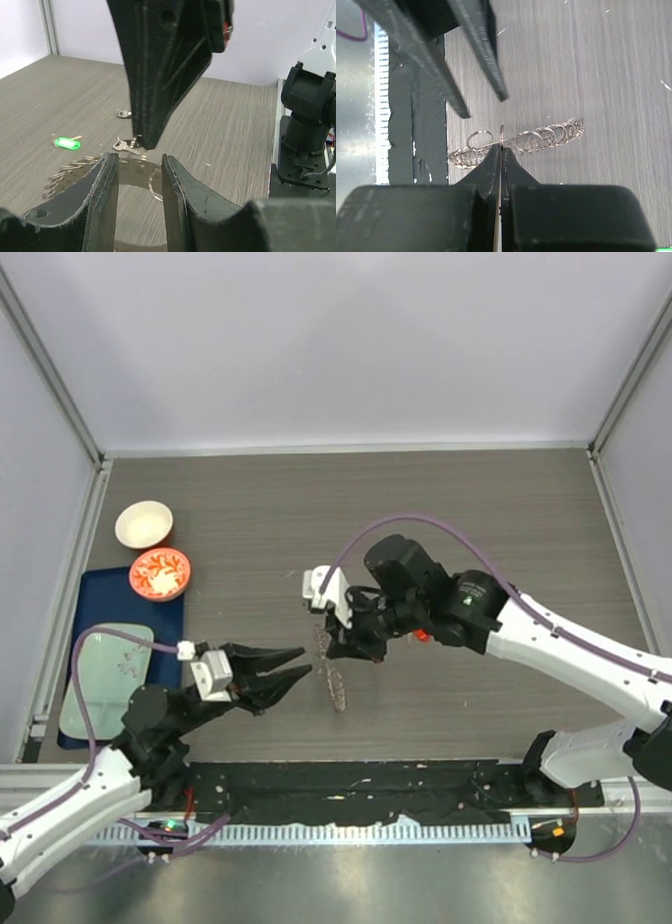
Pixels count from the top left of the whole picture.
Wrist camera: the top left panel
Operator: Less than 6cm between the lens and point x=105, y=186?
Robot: No
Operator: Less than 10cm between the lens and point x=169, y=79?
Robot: No
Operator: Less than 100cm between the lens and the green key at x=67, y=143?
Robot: Yes
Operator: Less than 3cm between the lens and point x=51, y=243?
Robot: No
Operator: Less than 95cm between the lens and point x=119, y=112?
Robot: Yes
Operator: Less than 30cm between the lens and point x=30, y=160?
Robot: No
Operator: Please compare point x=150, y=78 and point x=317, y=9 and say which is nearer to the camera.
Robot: Point x=150, y=78
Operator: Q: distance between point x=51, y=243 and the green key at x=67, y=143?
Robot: 48.2cm
